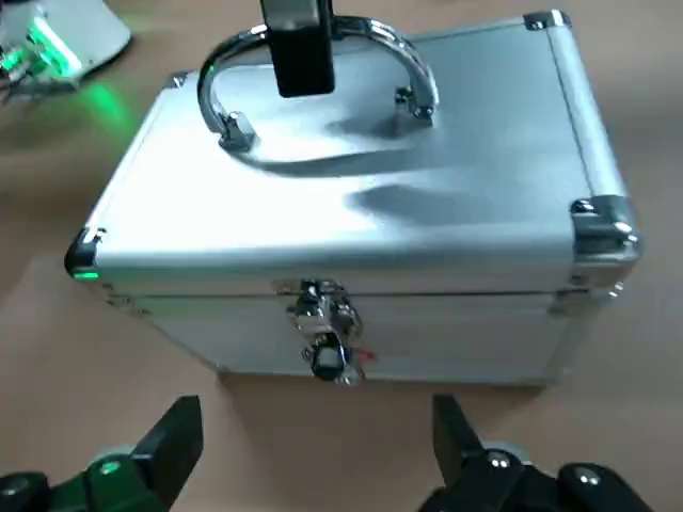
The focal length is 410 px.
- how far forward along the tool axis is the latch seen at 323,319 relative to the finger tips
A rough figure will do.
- Around 3 cm.
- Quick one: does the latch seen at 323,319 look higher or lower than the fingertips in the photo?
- Higher.
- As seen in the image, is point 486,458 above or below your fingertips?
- Below.
